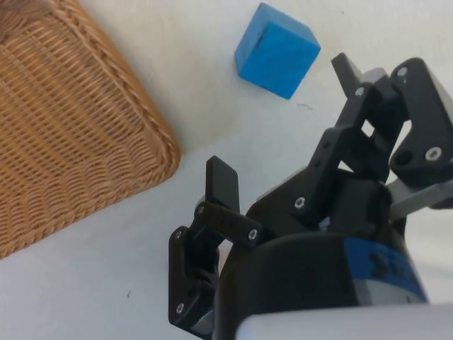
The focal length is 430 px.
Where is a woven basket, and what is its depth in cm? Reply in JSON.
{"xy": [87, 142], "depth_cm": 41.4}
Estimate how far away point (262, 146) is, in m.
0.444
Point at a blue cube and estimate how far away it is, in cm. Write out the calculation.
Position in the image: (277, 51)
Edge pixels: (259, 86), (294, 19)
Size in pixels = √((294 - 259)² + (86 - 19)²) = 76 px
True size ≈ 6.4 cm
Distance from the camera = focal length × true size / size in pixels = 430 × 6.4 / 76 = 36.2 cm
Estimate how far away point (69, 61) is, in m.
0.366
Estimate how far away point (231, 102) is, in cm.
41.3
